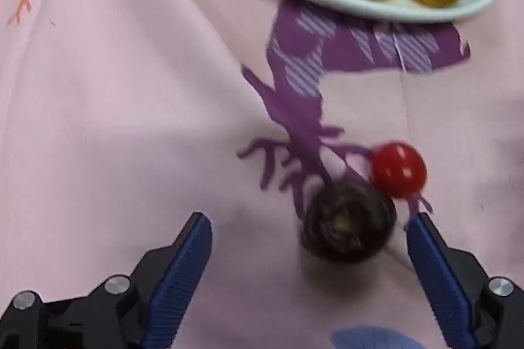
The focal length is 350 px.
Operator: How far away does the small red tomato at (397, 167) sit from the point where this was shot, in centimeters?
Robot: Around 16 cm
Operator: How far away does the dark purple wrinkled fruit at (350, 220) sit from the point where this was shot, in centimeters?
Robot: Around 15 cm
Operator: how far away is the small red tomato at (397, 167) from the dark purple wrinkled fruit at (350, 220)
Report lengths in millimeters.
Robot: Around 35 mm
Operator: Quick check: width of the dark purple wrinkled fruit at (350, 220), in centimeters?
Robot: Around 4 cm
